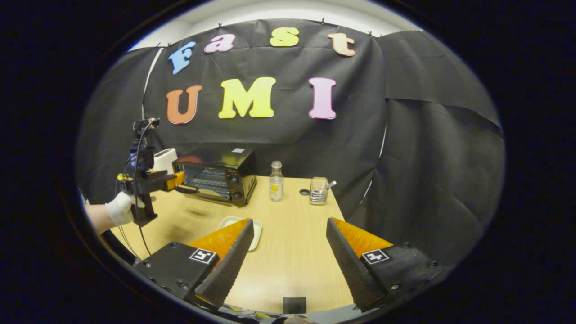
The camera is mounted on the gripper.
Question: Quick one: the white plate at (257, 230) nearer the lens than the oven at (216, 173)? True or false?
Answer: true

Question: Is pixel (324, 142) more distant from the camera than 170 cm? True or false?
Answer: false

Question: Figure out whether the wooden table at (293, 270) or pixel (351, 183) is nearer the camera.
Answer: the wooden table at (293, 270)

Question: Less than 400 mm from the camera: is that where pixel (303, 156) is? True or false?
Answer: false

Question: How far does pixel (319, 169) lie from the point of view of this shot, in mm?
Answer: approximately 897 mm

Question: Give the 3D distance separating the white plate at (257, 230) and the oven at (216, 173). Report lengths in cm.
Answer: approximately 43.3 cm

